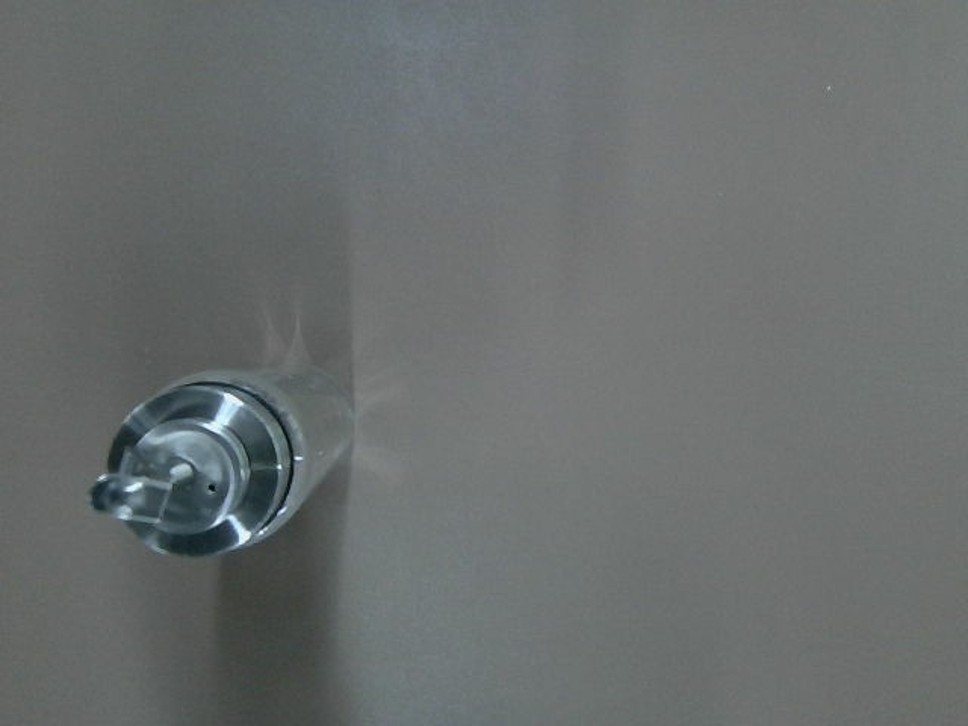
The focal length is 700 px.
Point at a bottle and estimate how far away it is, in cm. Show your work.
Pixel: (217, 460)
Edge pixels: (155, 395), (292, 512)
Span in the image = √((292 − 155)² + (512 − 395)²) = 180 px
Real span ≈ 5.6 cm
Depth = focal length × real span / span in the image = 700 × 5.6 / 180 = 21.8 cm
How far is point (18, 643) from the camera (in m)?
0.359
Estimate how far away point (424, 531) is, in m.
0.379
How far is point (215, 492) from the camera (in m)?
0.202
